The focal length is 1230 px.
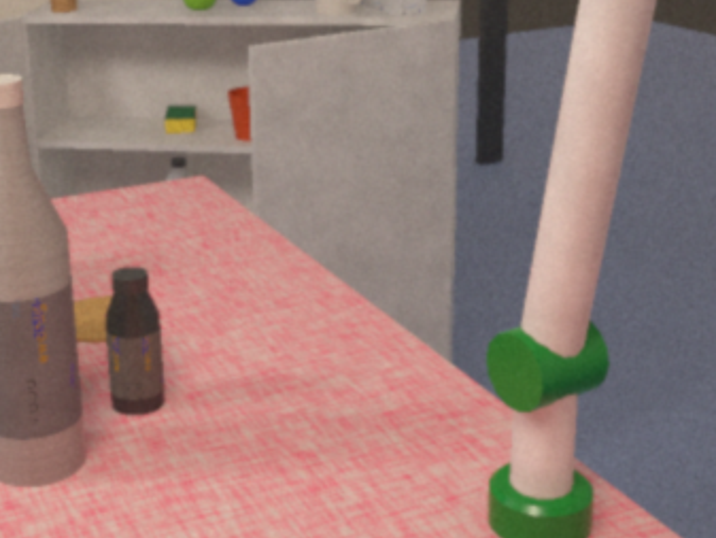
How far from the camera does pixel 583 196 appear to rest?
0.742 m

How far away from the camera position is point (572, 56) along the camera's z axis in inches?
28.20

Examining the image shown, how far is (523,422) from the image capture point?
0.827 m

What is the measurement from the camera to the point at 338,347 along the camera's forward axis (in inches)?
44.52

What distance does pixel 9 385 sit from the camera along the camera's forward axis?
87.5 centimetres

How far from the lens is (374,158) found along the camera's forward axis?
2.020 metres

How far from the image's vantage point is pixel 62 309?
0.876 metres

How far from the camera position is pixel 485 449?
3.171 feet
